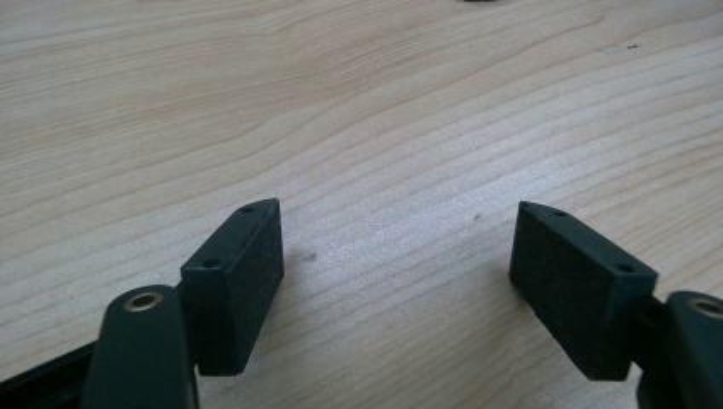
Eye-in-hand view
<question>Say how far the spot at pixel x=420, y=309 is from the desk near x=358, y=103. Use a full sentence.</question>
<answer>The vector from the spot at pixel x=420, y=309 to the desk near x=358, y=103 has a length of 8.0 cm.</answer>
<question>The spot at pixel x=159, y=237 to the spot at pixel x=178, y=82, how far? Use a full sentence.</question>
<answer>The spot at pixel x=178, y=82 lies at a distance from the spot at pixel x=159, y=237 of about 7.0 cm.</answer>
<question>which is nearer, the spot at pixel x=130, y=309 or the desk near x=358, y=103
Use a full sentence.</question>
<answer>For the spot at pixel x=130, y=309 versus the desk near x=358, y=103, closer to the camera is the spot at pixel x=130, y=309.</answer>
<question>Pick the nearer of the spot at pixel x=420, y=309 and the spot at pixel x=531, y=128. Use a full sentence.</question>
<answer>Between the spot at pixel x=531, y=128 and the spot at pixel x=420, y=309, the nearer to the camera turns out to be the spot at pixel x=420, y=309.</answer>
<question>Work out how far the spot at pixel x=178, y=82 is from the camera's viewpoint. Use a full sentence.</question>
<answer>From the lens, the spot at pixel x=178, y=82 is about 14.5 cm away.</answer>
<question>At what distance from the camera does the spot at pixel x=485, y=145 appear? Use a full sentence.</question>
<answer>The distance from the camera to the spot at pixel x=485, y=145 is 12.8 cm.</answer>
<question>In this picture, how far from the camera is the spot at pixel x=159, y=237? Use a full sentence.</question>
<answer>Looking through the camera, the spot at pixel x=159, y=237 is about 10.9 cm away.</answer>
